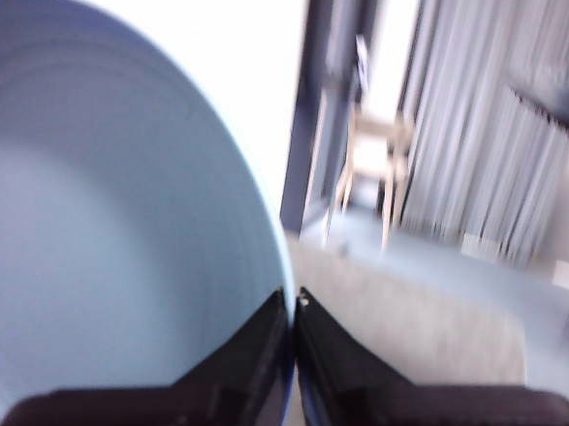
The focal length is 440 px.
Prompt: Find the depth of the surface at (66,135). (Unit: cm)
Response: Along the camera's viewing axis, the surface at (66,135) is 16.0 cm out.

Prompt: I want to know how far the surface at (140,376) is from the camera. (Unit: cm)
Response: The z-distance from the camera to the surface at (140,376) is 16.8 cm.

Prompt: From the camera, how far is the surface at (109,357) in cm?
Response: Seen from the camera, the surface at (109,357) lies at a depth of 17.0 cm.

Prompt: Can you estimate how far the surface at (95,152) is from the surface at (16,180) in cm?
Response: A string stretched from the surface at (16,180) to the surface at (95,152) would measure 3.1 cm.

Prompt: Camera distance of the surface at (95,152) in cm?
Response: The surface at (95,152) appears at a camera distance of 16.1 cm.

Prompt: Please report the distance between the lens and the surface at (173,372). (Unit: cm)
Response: Measured from the camera, the surface at (173,372) is 16.6 cm away.

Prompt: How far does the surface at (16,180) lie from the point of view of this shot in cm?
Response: The camera is separated from the surface at (16,180) by 16.4 cm.

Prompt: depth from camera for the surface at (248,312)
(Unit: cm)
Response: The z-distance from the camera to the surface at (248,312) is 15.0 cm.

